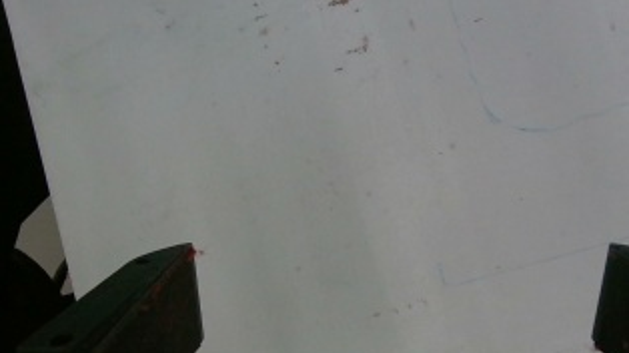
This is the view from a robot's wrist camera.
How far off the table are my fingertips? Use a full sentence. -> The tool tip's height over the table is 20.1 centimetres.
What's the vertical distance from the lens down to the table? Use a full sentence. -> The lens's height over the table is 31.3 centimetres.
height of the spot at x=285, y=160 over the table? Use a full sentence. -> Relative to the table, the height of the spot at x=285, y=160 is 0.0 centimetres.
